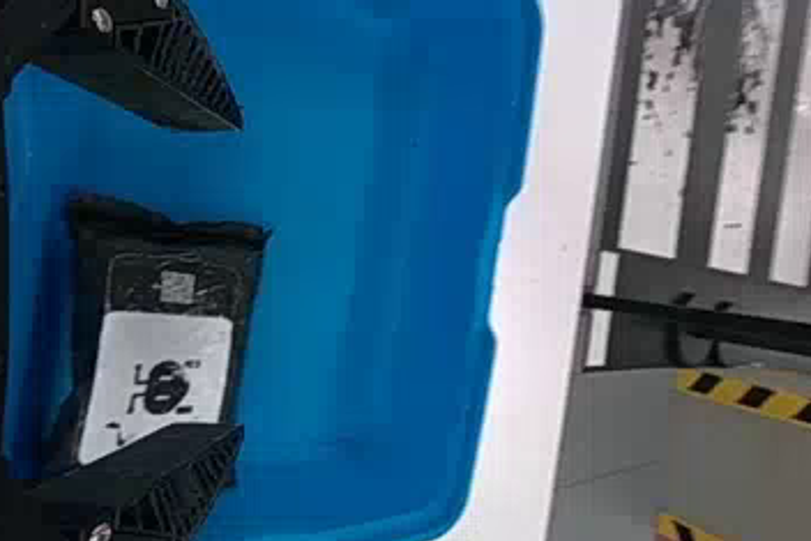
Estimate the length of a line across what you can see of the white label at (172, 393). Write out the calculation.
Physical size: about 5.4 cm
Opposite edges: (96, 384), (222, 399)
Size in pixels = sqrt((222 - 96)^2 + (399 - 384)^2) = 127 px
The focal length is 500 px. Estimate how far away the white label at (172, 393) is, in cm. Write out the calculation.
Depth = focal length * physical size / size in pixels = 500 * 5.4 / 127 = 21.3 cm
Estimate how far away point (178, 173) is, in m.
0.24
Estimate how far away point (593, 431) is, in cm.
179.4
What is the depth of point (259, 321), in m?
0.28
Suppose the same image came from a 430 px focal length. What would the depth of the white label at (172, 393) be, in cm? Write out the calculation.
Depth = focal length * physical size / size in pixels = 430 * 5.4 / 127 = 18.3 cm
